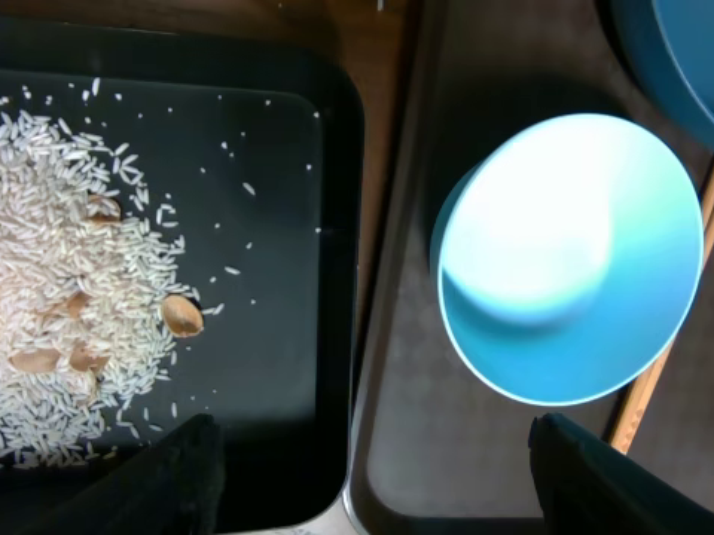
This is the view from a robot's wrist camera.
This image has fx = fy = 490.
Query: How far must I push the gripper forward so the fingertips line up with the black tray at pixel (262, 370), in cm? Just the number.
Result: 10.8
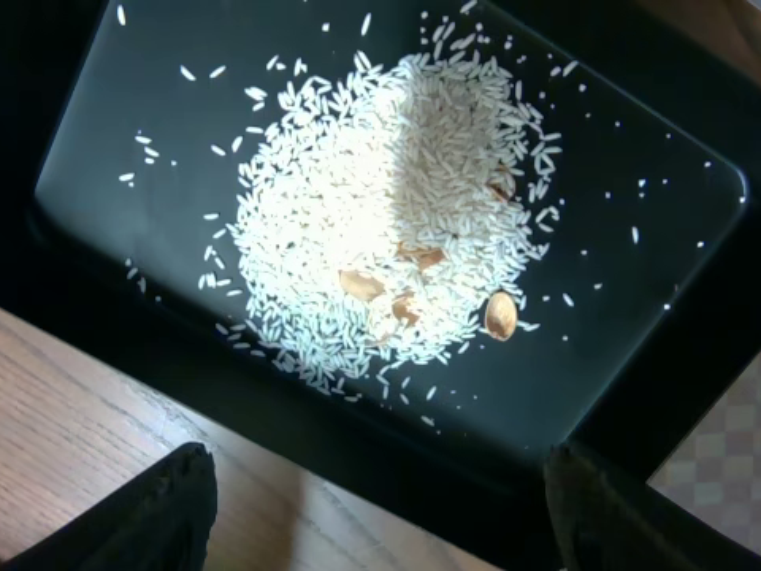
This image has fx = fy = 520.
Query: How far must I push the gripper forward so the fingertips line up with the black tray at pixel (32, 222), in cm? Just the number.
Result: 12.8
